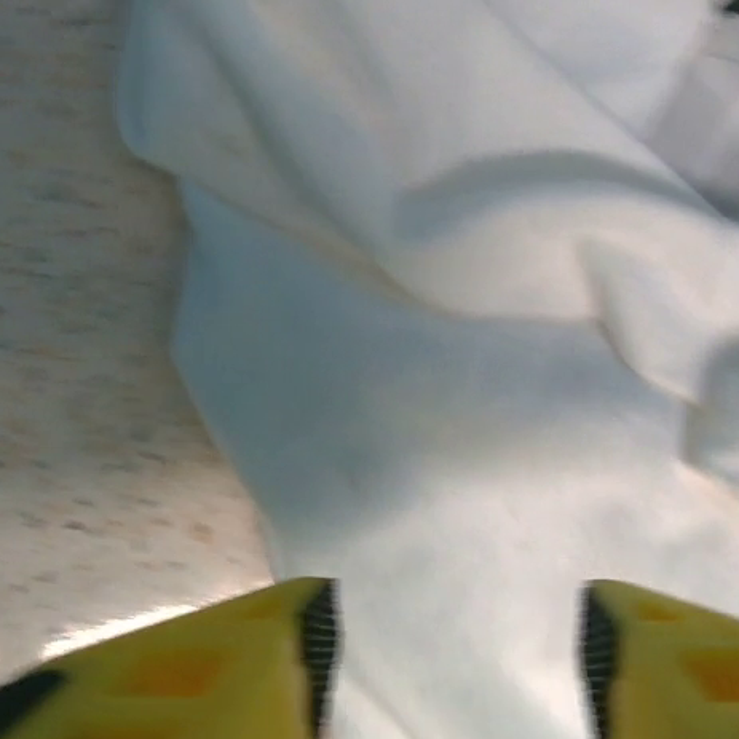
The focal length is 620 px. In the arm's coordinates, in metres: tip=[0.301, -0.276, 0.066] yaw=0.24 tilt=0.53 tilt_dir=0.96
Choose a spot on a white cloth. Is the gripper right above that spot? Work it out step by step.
White cloth: at (495, 371)
Spot straight below the gripper: (364, 508)
Gap right in the picture ≈ 0.032 m
Gap up in the picture ≈ 0.029 m
Picture right, in the arm's axes = (cos(yaw), sin(yaw)) = (cos(0.24), sin(0.24)) = (0.971, 0.238)
Picture up, in the arm's axes = (-sin(yaw), cos(yaw)) = (-0.238, 0.971)
Move = gap right × picture right + gap up × picture up = 0.032 × (0.971, 0.238) + 0.029 × (-0.238, 0.971) = (0.024, 0.036) m
Target = tip + move = (0.301, -0.276) + (0.024, 0.036) = (0.325, -0.240) m
Length of the move = √(0.024² + 0.036²) = 0.043 m
Lined up (within 0.02 m)? 0.043 ≥ 0.02, so no
